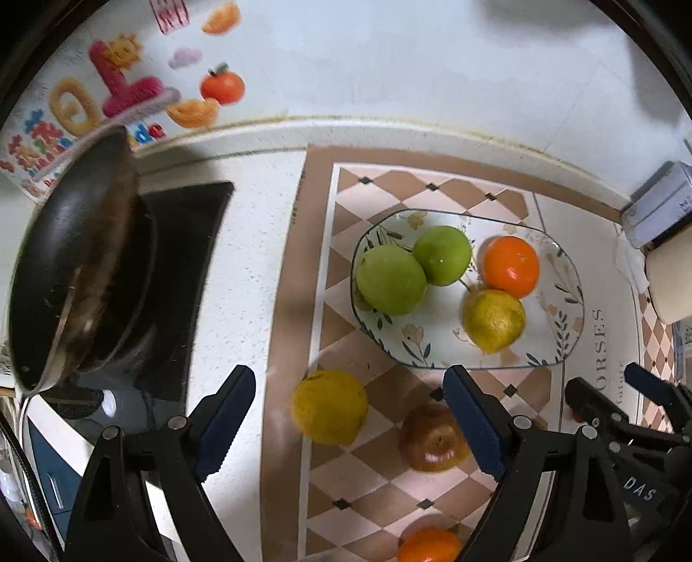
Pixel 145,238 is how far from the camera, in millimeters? 216
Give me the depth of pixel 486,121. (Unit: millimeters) 253
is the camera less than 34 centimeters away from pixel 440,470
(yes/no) Yes.
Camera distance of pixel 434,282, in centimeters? 22.8
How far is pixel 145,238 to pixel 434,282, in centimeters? 29.4
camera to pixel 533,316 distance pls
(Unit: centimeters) 23.9
